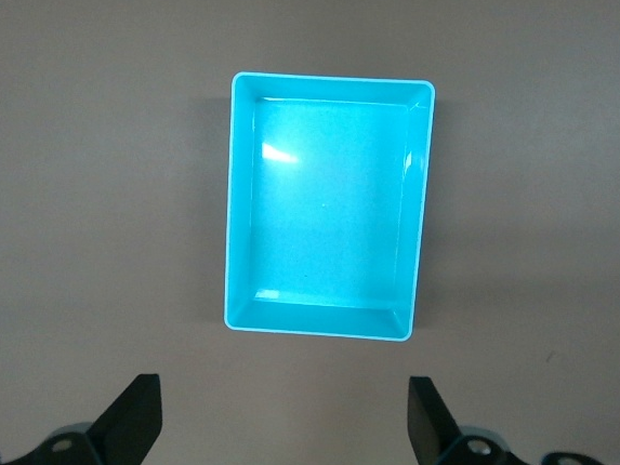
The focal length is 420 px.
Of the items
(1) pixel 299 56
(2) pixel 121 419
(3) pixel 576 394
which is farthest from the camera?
(3) pixel 576 394

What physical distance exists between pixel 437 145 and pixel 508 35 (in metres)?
0.176

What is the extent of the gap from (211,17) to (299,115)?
18.2 centimetres

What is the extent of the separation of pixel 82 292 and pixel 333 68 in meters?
0.509

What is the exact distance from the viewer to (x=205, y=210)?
627mm

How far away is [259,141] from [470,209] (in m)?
0.323

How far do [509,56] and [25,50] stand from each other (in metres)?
0.689

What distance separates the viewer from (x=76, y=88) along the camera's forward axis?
612 millimetres

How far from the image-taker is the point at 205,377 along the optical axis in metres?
0.659

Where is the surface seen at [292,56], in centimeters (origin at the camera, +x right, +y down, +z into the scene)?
(-2.5, -24.8, 59.6)

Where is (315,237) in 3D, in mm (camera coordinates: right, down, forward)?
(8, 7, 625)

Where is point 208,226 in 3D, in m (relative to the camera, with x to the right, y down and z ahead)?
(-0.153, -0.009, 0.630)

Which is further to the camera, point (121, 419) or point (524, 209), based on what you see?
point (524, 209)

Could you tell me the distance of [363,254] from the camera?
62.5cm

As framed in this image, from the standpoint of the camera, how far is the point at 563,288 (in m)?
0.620

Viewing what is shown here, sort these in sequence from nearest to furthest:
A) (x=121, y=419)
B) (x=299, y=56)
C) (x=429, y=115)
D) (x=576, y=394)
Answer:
(x=121, y=419)
(x=429, y=115)
(x=299, y=56)
(x=576, y=394)

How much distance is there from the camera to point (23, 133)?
62.3cm

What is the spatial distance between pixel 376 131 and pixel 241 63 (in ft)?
0.702

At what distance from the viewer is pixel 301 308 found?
61.8 centimetres

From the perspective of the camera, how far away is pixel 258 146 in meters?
0.612

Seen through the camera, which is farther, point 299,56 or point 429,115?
point 299,56

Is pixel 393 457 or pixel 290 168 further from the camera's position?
pixel 393 457

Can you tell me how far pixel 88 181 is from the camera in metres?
0.628
